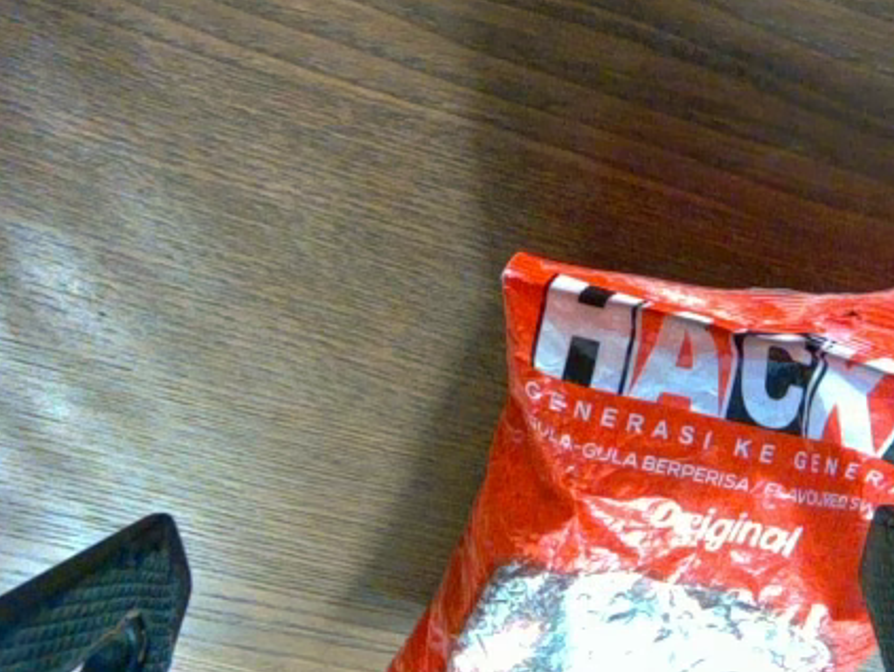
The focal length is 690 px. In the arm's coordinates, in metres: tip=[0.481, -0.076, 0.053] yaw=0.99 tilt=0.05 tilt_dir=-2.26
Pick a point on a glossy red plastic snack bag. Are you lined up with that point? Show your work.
Glossy red plastic snack bag: at (727, 416)
Spot straight below the gripper: (532, 417)
Gap right in the image ≈ 0.035 m
Gap up in the image ≈ -0.001 m
Image right, in the arm's axes = (cos(yaw), sin(yaw)) = (cos(0.99), sin(0.99)) = (0.549, 0.836)
Image up, in the arm's axes = (-sin(yaw), cos(yaw)) = (-0.836, 0.549)
Move = gap right × image right + gap up × image up = 0.035 × (0.549, 0.836) + (-0.001) × (-0.836, 0.549) = (0.020, 0.029) m
Goal = tip + move = (0.481, -0.076) + (0.020, 0.029) = (0.501, -0.047) m
Length of the move = √(0.020² + 0.029²) = 0.035 m
Lined up (within 0.02 m)? 0.035 ≥ 0.02, so no
